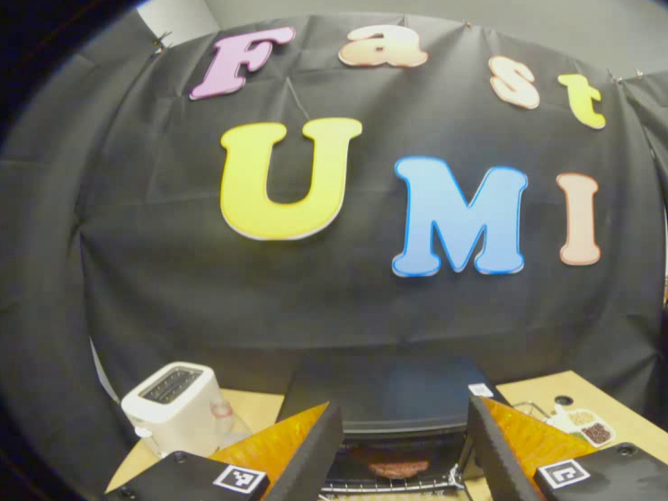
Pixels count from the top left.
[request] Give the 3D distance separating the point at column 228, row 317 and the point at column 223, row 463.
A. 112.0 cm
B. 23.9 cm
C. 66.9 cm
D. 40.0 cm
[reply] C
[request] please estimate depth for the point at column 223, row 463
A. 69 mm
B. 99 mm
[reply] A
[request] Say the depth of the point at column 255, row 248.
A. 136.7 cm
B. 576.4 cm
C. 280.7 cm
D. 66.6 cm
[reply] D
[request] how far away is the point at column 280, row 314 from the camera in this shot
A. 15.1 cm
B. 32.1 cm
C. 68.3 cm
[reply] C
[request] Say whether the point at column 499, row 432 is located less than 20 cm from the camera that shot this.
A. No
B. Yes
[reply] B
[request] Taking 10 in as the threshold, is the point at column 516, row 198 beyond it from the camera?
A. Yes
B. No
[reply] A
